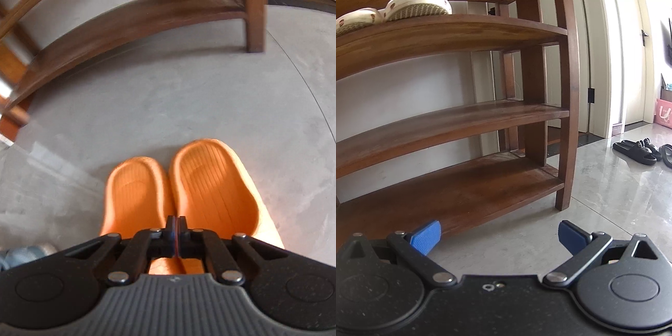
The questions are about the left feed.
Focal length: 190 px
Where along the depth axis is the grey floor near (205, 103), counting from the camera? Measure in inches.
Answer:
11.6 in
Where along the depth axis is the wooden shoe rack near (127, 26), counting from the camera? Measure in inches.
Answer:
11.9 in
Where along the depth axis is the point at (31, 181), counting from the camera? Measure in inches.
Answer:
14.0 in
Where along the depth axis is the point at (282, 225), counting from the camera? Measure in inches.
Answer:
7.7 in
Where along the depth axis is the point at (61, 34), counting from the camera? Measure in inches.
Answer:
18.7 in
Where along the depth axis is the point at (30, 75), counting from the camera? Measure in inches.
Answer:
15.5 in
